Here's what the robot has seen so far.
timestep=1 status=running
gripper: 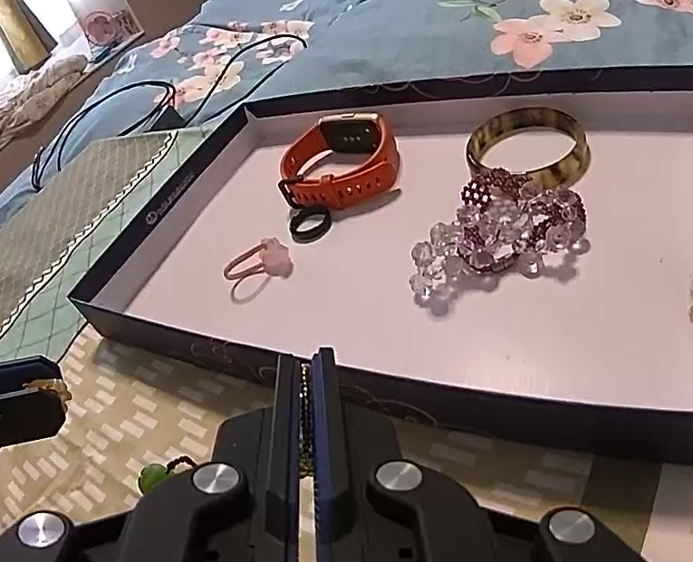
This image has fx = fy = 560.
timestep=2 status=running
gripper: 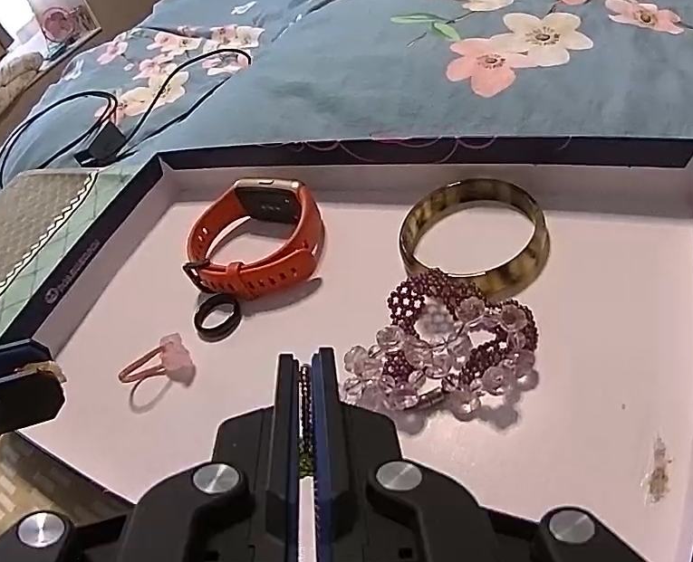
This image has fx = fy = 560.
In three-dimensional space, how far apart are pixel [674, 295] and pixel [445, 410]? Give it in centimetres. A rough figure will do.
10

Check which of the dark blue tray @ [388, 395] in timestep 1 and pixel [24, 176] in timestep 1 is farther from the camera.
pixel [24, 176] in timestep 1

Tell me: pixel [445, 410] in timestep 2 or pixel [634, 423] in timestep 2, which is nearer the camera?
pixel [634, 423] in timestep 2

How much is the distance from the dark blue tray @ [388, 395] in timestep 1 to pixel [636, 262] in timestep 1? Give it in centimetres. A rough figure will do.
11

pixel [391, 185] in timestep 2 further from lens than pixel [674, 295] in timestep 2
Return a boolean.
true

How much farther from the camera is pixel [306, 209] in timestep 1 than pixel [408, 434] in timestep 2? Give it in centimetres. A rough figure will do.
11

